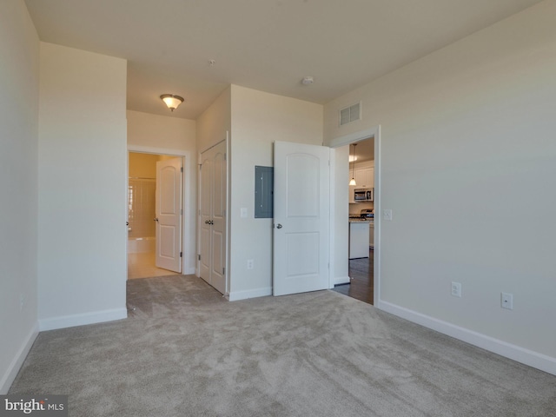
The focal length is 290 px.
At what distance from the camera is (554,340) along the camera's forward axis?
2.04 m

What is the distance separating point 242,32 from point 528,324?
10.7 feet

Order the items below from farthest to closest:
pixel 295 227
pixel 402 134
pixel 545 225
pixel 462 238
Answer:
pixel 295 227, pixel 402 134, pixel 462 238, pixel 545 225

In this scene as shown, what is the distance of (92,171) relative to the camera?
9.34ft

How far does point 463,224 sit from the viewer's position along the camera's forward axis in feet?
8.41

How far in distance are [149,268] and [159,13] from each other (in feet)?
14.4

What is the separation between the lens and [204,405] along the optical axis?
1667mm

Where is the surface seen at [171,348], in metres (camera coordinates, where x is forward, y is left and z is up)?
(2.34, 0.86, -1.14)

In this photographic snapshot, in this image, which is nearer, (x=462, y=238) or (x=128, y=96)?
(x=462, y=238)

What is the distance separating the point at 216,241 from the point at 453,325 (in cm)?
291

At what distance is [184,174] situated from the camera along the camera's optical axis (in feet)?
16.3

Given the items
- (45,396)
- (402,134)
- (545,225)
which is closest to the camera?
(45,396)

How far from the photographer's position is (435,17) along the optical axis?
2.29 m

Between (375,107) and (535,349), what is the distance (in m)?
2.69

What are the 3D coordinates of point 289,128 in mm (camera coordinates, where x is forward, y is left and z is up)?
(4055, -165, 1131)

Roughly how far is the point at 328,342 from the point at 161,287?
2736 mm

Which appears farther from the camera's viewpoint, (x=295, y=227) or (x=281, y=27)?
(x=295, y=227)

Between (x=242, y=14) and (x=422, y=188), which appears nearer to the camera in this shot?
(x=242, y=14)

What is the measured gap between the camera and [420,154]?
2914 millimetres

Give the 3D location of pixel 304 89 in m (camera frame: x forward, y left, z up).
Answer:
(3.76, -0.35, 1.55)

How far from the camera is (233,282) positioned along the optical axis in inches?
142

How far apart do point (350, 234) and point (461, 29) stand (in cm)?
442

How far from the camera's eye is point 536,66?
2.14 meters
